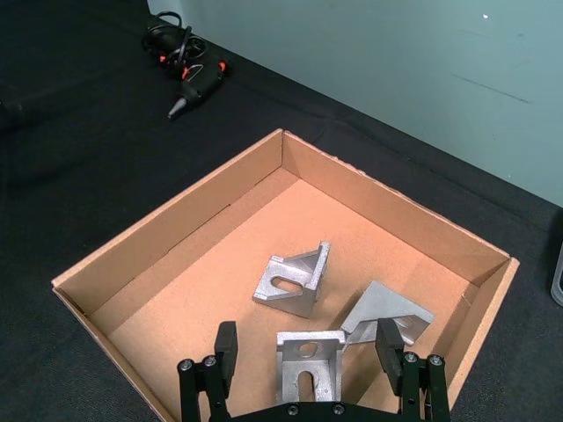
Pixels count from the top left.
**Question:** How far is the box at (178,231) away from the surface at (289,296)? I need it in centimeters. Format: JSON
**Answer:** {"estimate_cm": 9.9}

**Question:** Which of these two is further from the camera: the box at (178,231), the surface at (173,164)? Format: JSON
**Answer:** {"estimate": "surface at (173,164)"}

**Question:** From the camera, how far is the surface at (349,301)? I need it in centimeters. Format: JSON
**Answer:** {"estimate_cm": 23.6}

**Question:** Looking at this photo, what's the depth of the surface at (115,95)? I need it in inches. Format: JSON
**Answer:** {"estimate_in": 15.4}

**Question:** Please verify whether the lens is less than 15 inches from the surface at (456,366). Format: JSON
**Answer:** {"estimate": true}

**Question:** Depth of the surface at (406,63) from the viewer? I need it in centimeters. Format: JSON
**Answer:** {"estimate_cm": 59.6}

